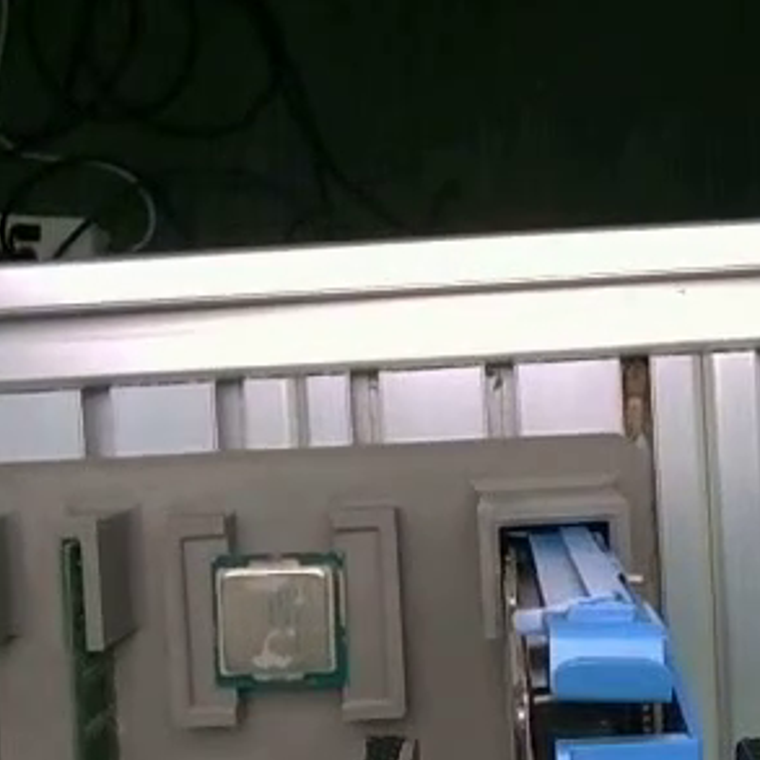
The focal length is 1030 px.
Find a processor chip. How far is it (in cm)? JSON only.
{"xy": [278, 621], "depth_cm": 28.1}
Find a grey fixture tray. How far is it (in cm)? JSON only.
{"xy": [439, 483], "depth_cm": 29.4}
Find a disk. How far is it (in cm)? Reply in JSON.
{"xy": [582, 639], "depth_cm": 14.4}
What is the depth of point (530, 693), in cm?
15.1
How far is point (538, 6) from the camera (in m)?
1.123
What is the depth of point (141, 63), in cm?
113.4
